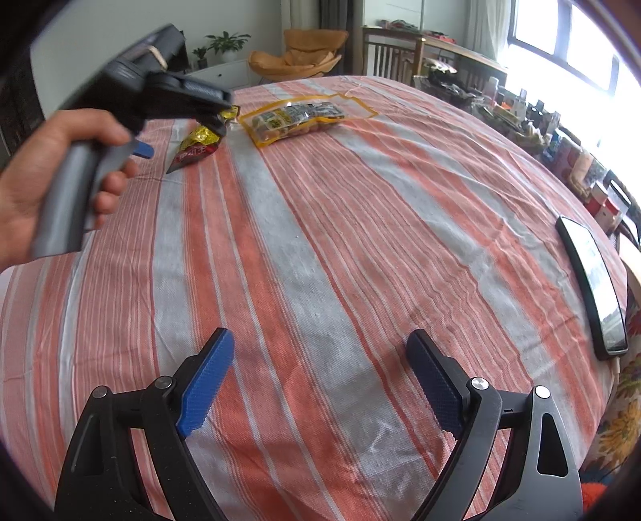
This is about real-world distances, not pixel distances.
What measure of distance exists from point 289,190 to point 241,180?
48 millimetres

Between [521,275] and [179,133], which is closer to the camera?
[521,275]

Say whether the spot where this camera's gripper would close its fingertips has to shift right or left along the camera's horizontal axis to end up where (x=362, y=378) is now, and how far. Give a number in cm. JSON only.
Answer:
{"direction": "right", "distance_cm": 2.0}

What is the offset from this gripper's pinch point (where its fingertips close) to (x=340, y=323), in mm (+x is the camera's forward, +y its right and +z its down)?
(-3, 11, -6)

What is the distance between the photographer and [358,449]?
3.45 inches

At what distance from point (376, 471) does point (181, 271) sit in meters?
0.161

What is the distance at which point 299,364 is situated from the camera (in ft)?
0.372

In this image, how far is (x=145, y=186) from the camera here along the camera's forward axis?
0.213 m

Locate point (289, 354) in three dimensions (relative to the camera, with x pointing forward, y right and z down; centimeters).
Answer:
(11.7, -1.4, 4.4)

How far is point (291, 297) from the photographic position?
135 millimetres

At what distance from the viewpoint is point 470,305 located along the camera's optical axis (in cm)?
12.8

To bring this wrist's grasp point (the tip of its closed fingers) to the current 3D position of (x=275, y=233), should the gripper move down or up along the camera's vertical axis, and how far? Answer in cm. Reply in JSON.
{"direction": "up", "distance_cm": 5.8}

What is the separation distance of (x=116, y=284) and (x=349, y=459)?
0.189 m

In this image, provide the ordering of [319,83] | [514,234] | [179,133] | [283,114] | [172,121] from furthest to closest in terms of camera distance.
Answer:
[319,83]
[172,121]
[179,133]
[283,114]
[514,234]

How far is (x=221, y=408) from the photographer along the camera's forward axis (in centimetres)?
9.8

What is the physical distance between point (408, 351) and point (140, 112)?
237mm

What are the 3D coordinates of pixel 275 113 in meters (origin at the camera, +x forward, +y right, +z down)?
(0.253, -0.050, -0.182)

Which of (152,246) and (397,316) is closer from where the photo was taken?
(397,316)

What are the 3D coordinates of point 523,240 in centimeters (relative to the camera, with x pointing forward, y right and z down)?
(16.0, 18.0, -2.2)

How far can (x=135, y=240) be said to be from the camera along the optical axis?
166mm

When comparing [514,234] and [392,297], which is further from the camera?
[514,234]

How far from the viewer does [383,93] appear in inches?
15.27

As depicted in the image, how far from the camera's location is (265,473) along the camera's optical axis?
0.080 metres

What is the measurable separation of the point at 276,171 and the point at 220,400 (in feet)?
0.610

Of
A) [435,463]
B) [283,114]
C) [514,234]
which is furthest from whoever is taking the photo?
[283,114]

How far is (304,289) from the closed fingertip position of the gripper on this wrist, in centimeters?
2.6

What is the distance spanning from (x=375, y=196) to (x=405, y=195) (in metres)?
0.026
